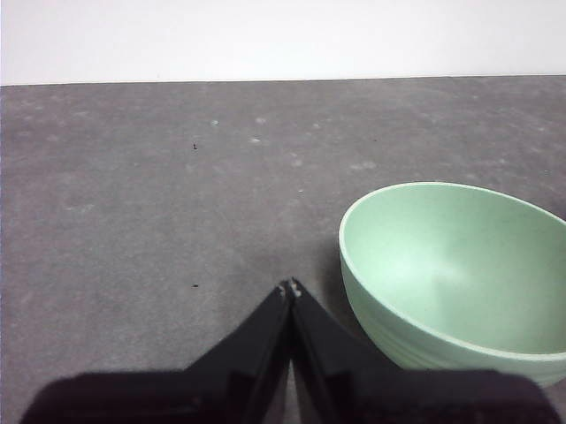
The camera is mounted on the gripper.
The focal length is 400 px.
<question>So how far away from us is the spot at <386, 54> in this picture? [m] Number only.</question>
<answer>0.781</answer>
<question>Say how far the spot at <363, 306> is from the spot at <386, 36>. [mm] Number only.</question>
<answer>684</answer>
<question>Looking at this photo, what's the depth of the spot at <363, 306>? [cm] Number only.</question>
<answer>21.3</answer>
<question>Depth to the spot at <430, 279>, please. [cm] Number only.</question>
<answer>29.5</answer>
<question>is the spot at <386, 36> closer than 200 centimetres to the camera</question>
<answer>Yes</answer>
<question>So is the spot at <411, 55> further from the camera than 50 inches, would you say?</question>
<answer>No</answer>
